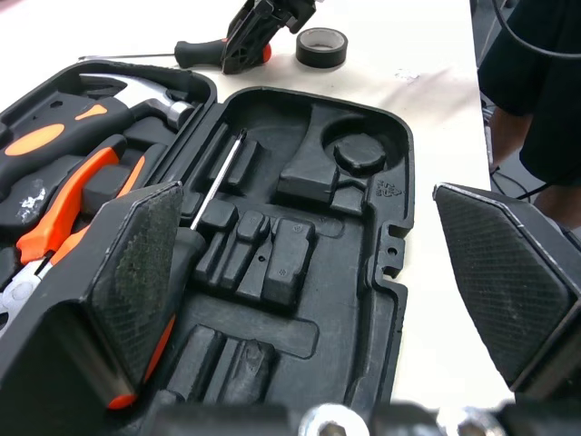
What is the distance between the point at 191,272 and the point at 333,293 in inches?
3.12

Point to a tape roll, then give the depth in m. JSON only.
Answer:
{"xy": [320, 45], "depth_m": 0.369}

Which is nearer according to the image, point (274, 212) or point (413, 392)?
point (413, 392)

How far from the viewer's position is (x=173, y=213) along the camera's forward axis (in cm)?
9.2

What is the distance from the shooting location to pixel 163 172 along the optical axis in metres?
0.221

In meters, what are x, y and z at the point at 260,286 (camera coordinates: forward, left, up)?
(0.195, 0.016, -0.038)

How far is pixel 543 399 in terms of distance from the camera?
62 millimetres

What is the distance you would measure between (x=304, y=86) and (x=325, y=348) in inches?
10.57

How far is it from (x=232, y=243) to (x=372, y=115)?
146 millimetres

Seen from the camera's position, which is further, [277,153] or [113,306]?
[277,153]

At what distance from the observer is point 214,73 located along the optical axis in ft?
1.190

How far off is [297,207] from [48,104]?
20.2cm

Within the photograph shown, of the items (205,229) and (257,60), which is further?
(257,60)

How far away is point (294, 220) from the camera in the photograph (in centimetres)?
21.2

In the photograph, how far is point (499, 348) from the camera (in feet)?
0.234

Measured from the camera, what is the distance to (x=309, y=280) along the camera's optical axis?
205 mm

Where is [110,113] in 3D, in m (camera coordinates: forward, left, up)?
(0.252, 0.128, 0.073)

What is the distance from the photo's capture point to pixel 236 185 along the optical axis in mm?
238
